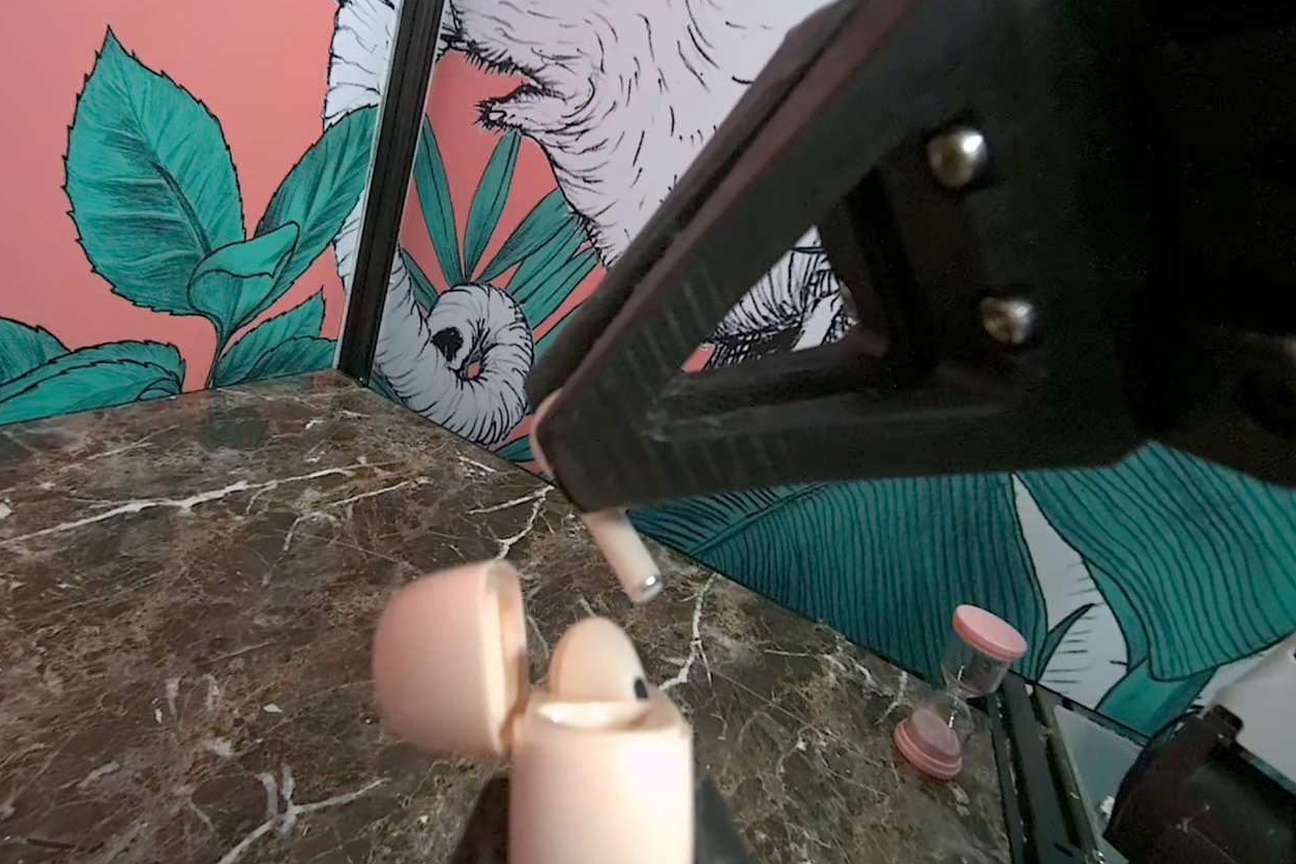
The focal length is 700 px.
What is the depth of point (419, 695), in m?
0.08
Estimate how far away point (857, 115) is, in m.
0.08
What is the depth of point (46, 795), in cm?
28.6
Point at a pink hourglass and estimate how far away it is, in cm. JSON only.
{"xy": [992, 648], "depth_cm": 43.8}
